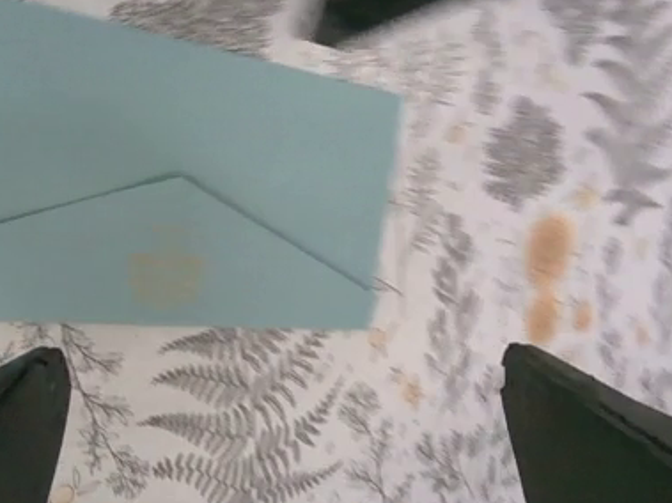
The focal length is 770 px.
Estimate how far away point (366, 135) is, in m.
0.347
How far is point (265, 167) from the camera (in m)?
0.320
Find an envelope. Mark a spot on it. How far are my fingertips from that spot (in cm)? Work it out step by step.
Where the fingertips would meet: at (283, 363), depth ≈ 14.9 cm
Envelope: at (116, 172), depth ≈ 28.5 cm
Ahead = object depth - fingertip depth = 28.5 - 14.9 = 13.6 cm
Right of the fingertips ≈ -6.3 cm
Down from the fingertips ≈ -5.4 cm
Distance = √(ahead² + right² + down²) = √(13.6² + (-6.3)² + (-5.4)²) = 15.9 cm
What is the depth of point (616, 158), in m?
0.453
